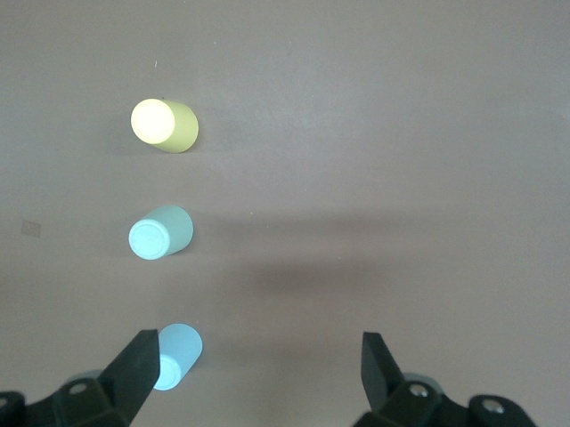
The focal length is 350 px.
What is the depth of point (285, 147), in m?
0.522
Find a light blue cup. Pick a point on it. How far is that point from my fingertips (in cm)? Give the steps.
Where the fingertips would meet: at (264, 340), depth: about 16.4 cm
Light blue cup: at (178, 352), depth: about 50.9 cm
Forward = object depth - fingertip depth = 50.9 - 16.4 = 34.5 cm
Right of the fingertips: about -15.1 cm
Down from the fingertips: about 14.5 cm
Distance = sqrt(forward^2 + right^2 + down^2) = sqrt(34.5^2 + (-15.1)^2 + 14.5^2) = 40.4 cm
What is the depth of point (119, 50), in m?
0.504
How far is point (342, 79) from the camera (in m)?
0.506
